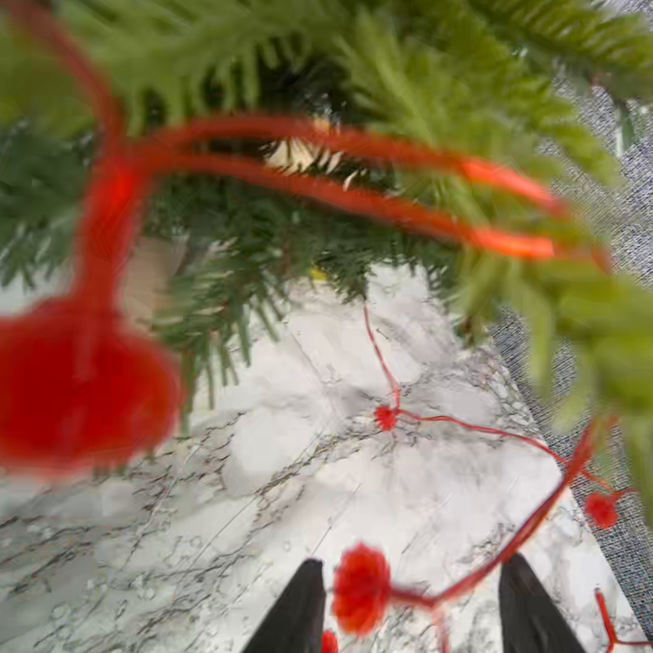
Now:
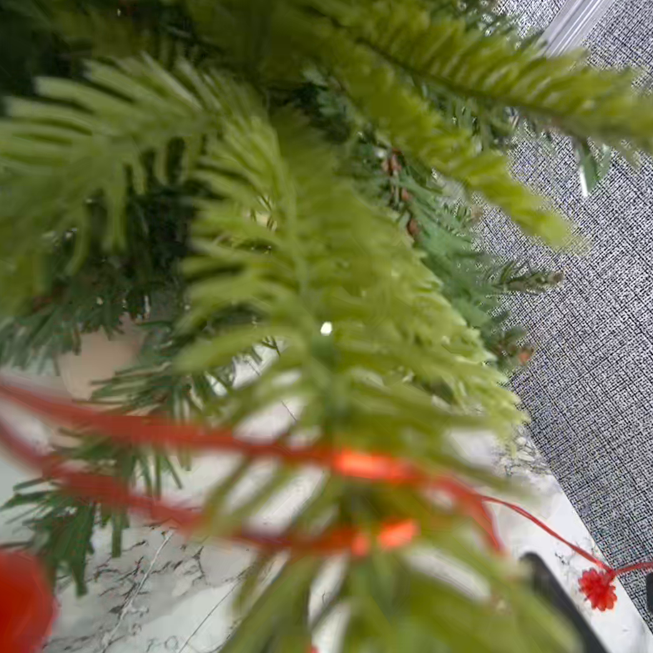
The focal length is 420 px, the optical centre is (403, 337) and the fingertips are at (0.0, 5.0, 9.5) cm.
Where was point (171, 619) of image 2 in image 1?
[196, 521]
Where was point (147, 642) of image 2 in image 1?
[175, 538]
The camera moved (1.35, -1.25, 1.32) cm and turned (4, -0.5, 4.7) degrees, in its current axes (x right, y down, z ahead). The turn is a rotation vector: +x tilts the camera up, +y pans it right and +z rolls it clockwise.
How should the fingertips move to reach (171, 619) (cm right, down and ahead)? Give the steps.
In image 1: (196, 521)
Lens distortion: small, but non-square pixels can throw off triangulation
Estimated depth: about 20.6 cm
Right of the camera: about -11.5 cm
Down from the camera: about 13.0 cm
Offset = (right, down, depth) - fingertips = (-11.5, 13.0, 20.6) - (0.0, 5.0, 9.5) = (-11.5, 8.0, 11.1) cm
Is that point where the fingertips would close? no
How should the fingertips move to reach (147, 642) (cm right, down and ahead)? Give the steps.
In image 1: (175, 538)
Lens distortion: small, but non-square pixels can throw off triangulation
Estimated depth: about 19.6 cm
Right of the camera: about -12.1 cm
Down from the camera: about 13.3 cm
Offset = (right, down, depth) - fingertips = (-12.1, 13.3, 19.6) - (0.0, 5.0, 9.5) = (-12.1, 8.3, 10.1) cm
Is that point where the fingertips would close? no
